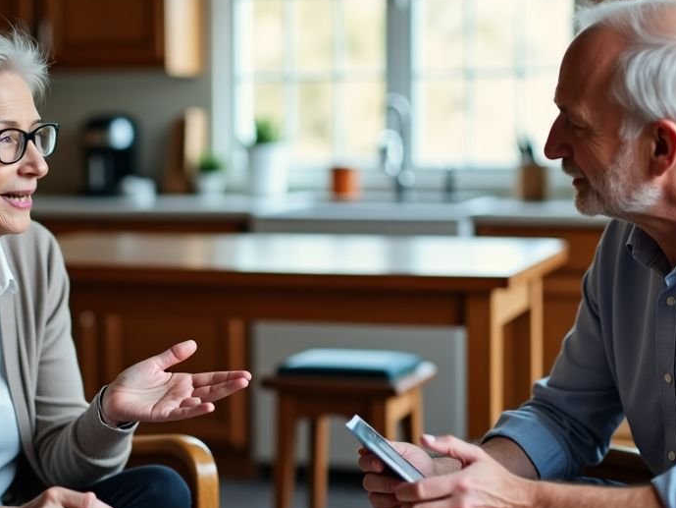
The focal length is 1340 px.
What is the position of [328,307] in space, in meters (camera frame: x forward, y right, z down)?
(3.09, -0.02, 0.12)

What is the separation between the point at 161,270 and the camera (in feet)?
10.4

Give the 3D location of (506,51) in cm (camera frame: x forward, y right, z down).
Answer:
(512, 64, -77)

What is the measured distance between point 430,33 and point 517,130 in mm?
501

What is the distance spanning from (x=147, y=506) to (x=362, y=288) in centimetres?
114

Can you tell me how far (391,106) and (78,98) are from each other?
1.34m

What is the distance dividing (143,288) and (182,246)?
0.43m

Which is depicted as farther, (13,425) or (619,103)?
(13,425)

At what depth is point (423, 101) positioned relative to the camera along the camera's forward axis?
17.0 feet

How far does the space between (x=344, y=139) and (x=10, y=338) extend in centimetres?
333

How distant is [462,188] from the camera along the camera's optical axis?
512 centimetres

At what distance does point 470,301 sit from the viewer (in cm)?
298

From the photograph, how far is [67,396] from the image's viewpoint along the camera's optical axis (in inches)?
85.5

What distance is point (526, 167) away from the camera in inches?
186

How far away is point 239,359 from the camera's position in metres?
4.71

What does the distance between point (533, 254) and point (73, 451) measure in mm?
1593

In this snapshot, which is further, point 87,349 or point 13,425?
point 87,349

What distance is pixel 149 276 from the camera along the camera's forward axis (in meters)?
3.18

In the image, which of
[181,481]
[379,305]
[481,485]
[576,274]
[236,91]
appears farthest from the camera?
[236,91]

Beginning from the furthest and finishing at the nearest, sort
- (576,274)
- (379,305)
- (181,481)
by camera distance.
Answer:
(576,274) → (379,305) → (181,481)

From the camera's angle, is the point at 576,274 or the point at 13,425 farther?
the point at 576,274

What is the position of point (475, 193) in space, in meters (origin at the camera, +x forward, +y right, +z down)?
(5.08, 0.52, -0.23)

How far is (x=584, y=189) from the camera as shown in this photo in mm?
1805
